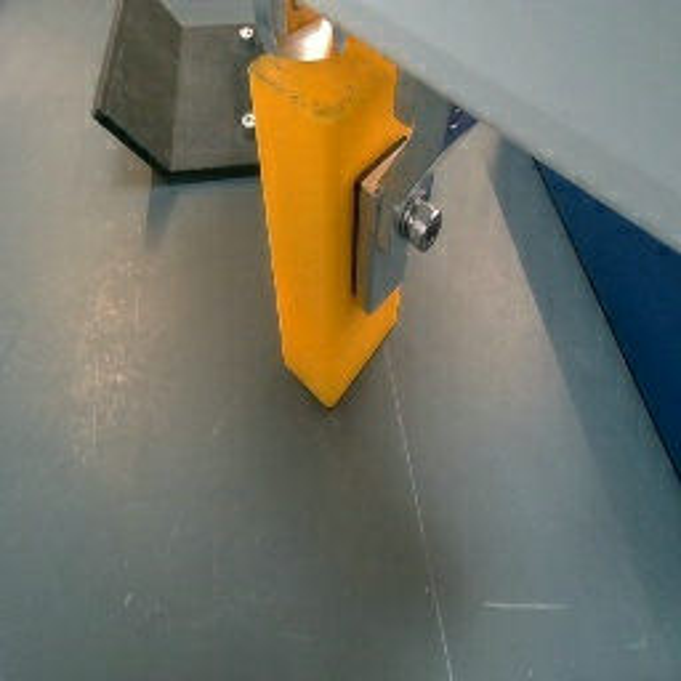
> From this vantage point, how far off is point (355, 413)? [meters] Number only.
0.175
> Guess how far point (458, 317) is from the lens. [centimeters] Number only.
19.8
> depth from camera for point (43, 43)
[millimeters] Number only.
289
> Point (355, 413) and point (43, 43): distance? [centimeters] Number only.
30.0
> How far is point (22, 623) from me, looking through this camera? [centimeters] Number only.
13.8
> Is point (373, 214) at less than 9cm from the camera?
Nope.
